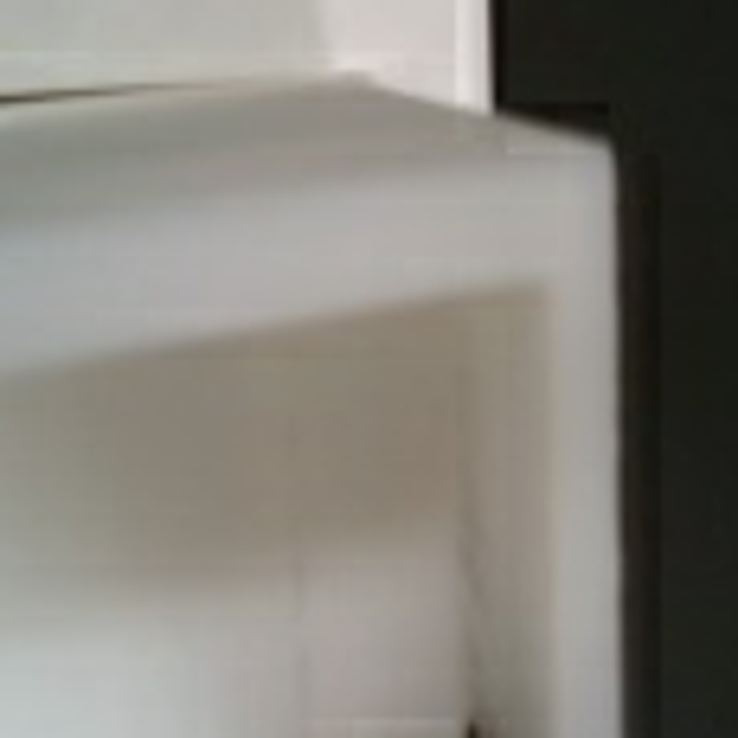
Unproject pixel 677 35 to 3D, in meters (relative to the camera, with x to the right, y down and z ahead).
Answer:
(0.063, -0.039, 0.203)

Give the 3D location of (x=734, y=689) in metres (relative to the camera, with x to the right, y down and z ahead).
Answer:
(0.082, 0.041, 0.223)

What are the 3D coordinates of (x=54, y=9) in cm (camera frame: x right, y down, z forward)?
(-4.4, -2.8, 14.6)

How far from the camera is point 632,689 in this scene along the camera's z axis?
21.4 centimetres

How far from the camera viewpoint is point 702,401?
0.699ft

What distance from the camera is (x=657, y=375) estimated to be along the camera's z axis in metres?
0.209

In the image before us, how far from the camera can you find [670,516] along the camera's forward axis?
0.700 ft

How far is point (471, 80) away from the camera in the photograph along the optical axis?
162 mm

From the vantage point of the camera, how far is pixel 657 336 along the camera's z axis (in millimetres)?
208

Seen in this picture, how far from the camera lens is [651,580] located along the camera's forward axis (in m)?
0.213

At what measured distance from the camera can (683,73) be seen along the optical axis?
8.04 inches

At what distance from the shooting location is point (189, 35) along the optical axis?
15.1 cm
